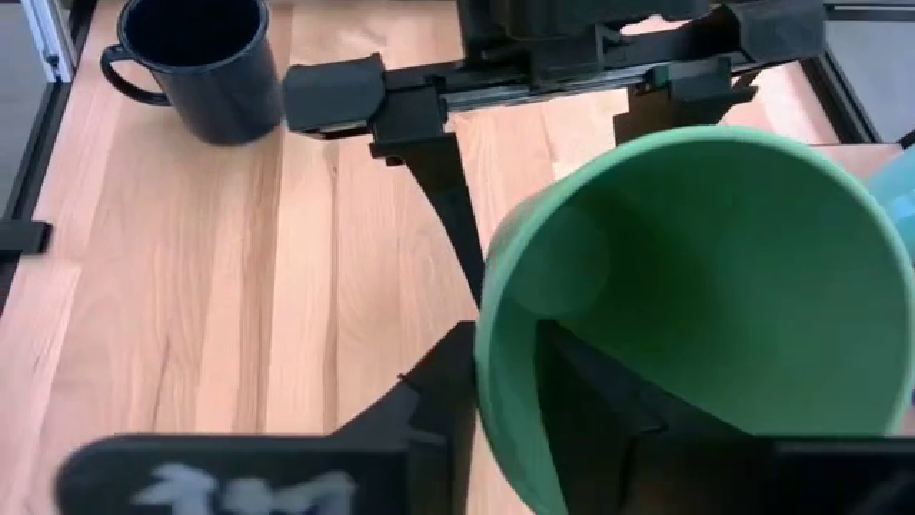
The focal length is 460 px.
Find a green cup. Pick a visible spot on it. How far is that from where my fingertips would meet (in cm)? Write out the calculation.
Where the fingertips would meet: pixel (503, 337), depth ≈ 10.9 cm
Green cup: pixel (706, 252), depth ≈ 13.1 cm
Forward = object depth - fingertip depth = 13.1 - 10.9 = 2.2 cm
Right of the fingertips ≈ 6.0 cm
Down from the fingertips ≈ -2.0 cm
Total distance = sqrt(forward^2 + right^2 + down^2) = sqrt(2.2^2 + 6.0^2 + (-2.0)^2) = 6.7 cm
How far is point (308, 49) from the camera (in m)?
0.44
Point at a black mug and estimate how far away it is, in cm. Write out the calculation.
Location: (195, 40)
Opposite edges: (103, 72), (276, 72)
Apparent size = 276 - 103 = 173 px
True size ≈ 12.8 cm
Distance from the camera = focal length * true size / apparent size = 460 * 12.8 / 173 = 34.0 cm
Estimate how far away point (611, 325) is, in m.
0.17
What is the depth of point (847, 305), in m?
0.10
